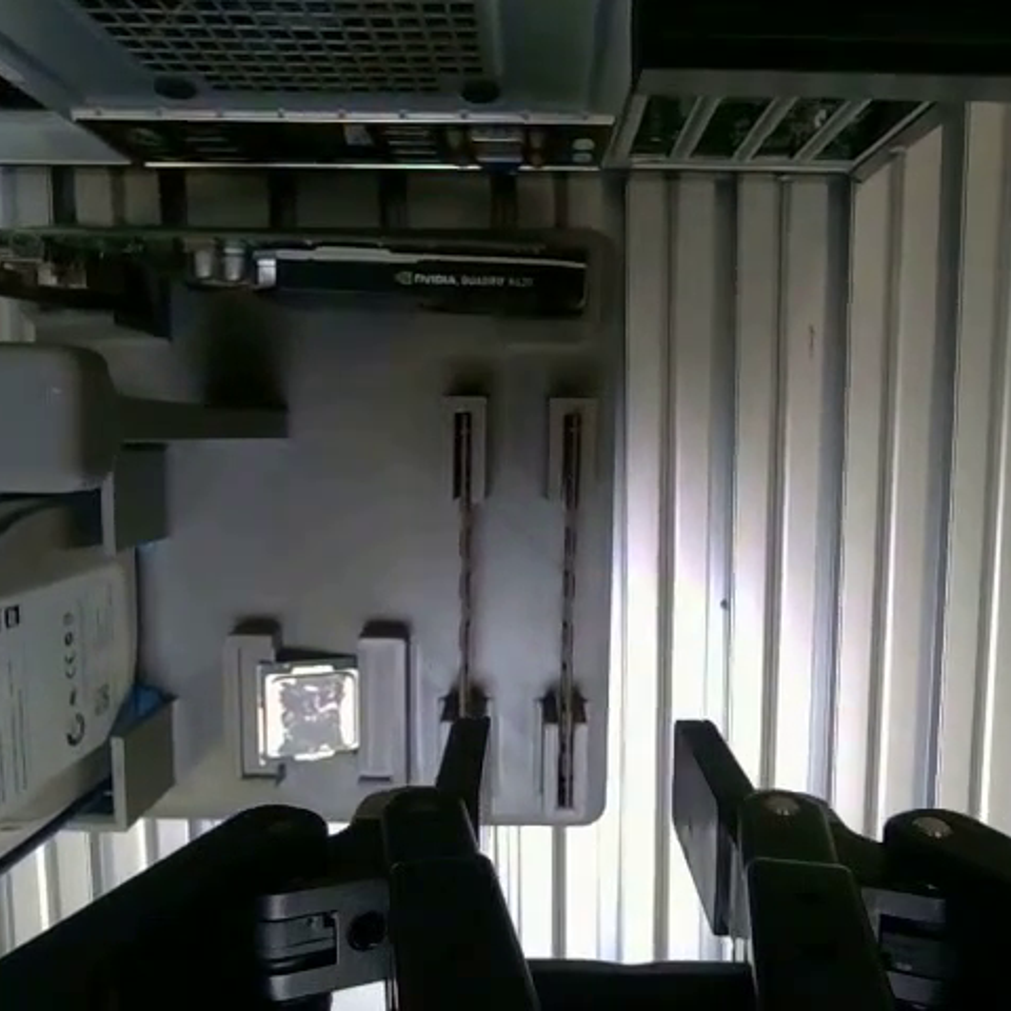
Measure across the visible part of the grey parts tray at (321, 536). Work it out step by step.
Real size ≈ 15.9 cm
Opposite edges: (170, 521), (610, 532)
Size in the image = √((610 - 170)² + (532 - 521)²) = 440 px
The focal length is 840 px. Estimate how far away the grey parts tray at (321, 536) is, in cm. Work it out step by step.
Distance = focal length × real size / size in the image = 840 × 15.9 / 440 = 30.4 cm
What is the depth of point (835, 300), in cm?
29.8
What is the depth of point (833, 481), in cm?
30.4
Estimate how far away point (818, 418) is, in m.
0.302
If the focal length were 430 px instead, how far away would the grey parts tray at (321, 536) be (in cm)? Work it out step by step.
Distance = focal length × real size / size in the image = 430 × 15.9 / 440 = 15.5 cm
